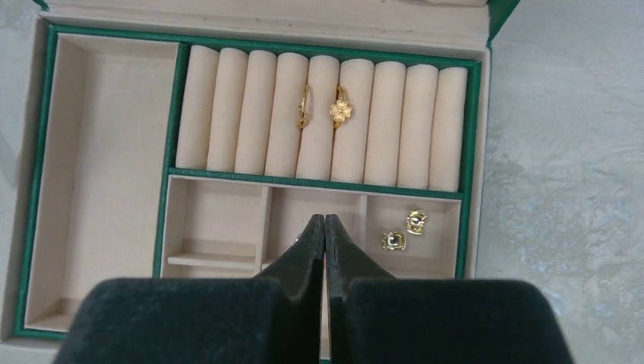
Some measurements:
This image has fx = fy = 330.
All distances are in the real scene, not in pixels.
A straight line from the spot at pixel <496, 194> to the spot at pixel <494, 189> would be 0.4 cm long.
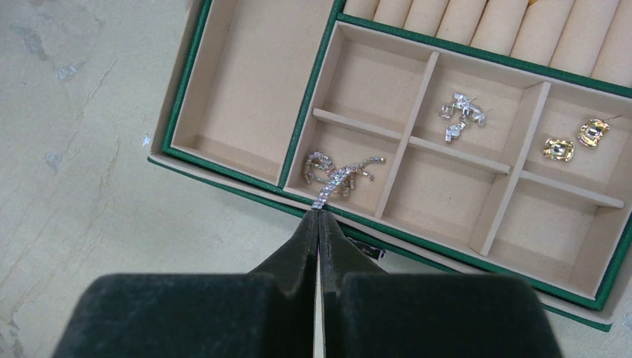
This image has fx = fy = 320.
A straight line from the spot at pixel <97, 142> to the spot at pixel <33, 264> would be 11.6 cm long.
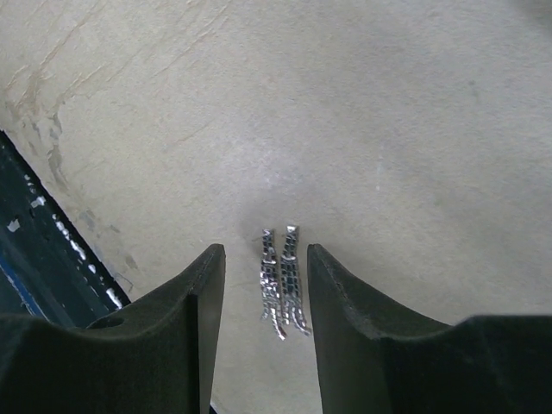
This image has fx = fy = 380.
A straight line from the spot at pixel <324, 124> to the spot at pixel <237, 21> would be 5.5 cm long.
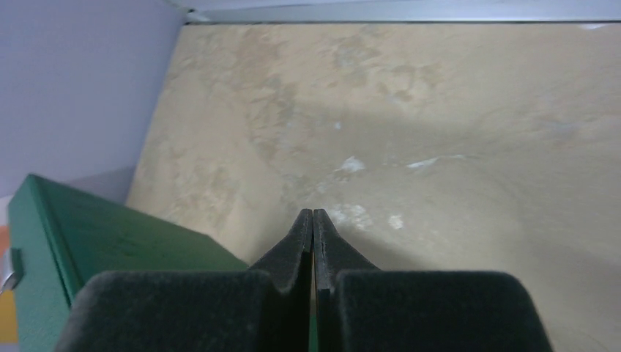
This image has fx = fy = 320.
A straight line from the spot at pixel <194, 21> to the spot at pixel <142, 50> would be 14.4 cm long.
